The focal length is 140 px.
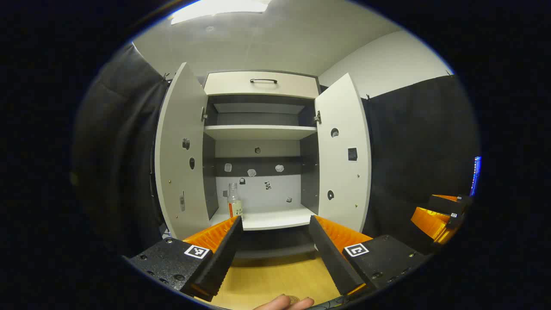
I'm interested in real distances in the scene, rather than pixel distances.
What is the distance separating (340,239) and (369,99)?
1502 mm

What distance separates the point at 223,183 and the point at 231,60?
2.170 m

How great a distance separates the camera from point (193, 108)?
0.346 meters

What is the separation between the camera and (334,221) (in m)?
0.388

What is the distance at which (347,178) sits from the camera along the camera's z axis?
1.163 ft

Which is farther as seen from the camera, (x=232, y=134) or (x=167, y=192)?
(x=232, y=134)

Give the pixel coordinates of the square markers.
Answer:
(197, 251)

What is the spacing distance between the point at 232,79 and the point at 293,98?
28.5 centimetres

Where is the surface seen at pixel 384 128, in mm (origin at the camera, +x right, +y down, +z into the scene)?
(968, -284, 909)

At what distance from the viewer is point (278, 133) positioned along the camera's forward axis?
0.613 m

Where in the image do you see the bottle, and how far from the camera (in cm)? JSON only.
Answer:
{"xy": [234, 203], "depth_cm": 51.0}

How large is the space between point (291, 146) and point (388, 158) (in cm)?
87.3

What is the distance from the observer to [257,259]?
0.453 metres

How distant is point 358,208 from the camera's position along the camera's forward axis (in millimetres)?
293

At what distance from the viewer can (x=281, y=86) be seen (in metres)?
0.518

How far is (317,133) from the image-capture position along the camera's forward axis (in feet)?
1.865

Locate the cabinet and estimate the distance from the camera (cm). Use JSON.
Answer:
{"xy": [262, 84], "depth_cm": 50.4}

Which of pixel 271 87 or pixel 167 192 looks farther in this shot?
pixel 271 87

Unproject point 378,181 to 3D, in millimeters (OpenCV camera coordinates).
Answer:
(923, 252, 950)
